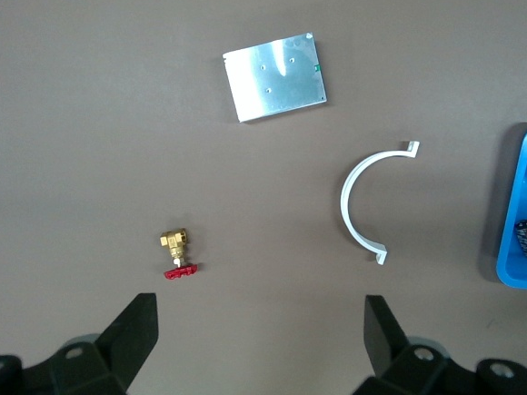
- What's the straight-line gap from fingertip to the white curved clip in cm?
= 41.9
